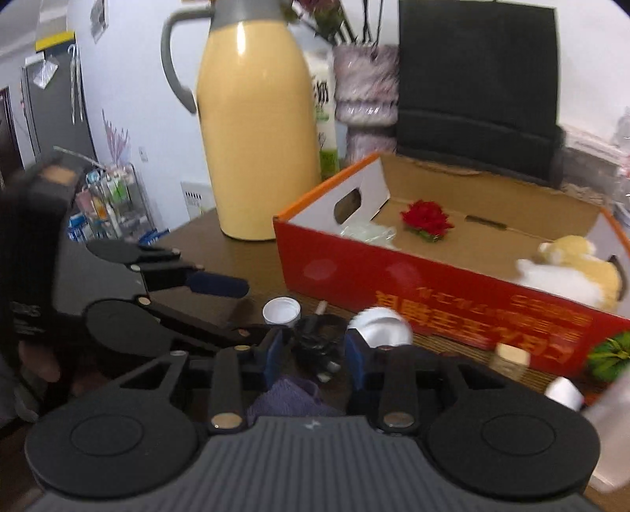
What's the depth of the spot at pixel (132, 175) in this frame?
I'd estimate 135.9 cm.
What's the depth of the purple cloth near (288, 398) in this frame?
I'd estimate 16.3 cm.
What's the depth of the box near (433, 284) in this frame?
I'd estimate 17.7 cm.
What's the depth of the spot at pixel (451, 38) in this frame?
I'd estimate 29.4 cm.
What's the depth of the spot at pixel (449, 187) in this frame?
I'd estimate 34.7 cm.
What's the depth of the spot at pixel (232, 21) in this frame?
I'd estimate 21.7 cm.
